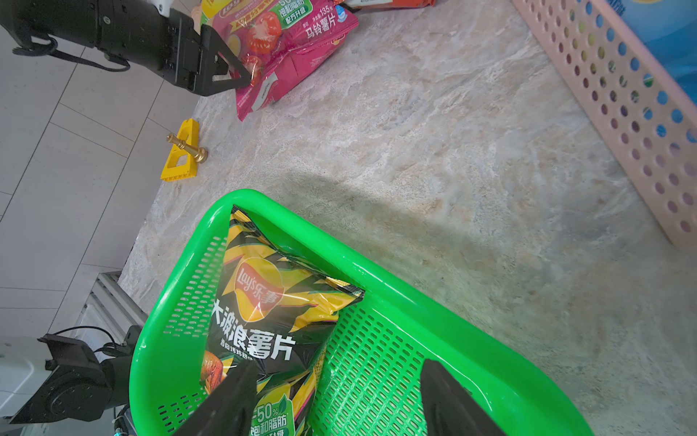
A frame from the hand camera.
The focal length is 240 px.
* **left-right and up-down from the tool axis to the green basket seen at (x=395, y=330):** 0.059 metres to the right, 0.114 metres down.
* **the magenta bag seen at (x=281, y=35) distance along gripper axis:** 0.369 metres.
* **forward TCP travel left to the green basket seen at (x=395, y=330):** 0.124 metres.
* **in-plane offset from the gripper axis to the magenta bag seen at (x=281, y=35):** 0.085 metres to the left, 0.166 metres up.
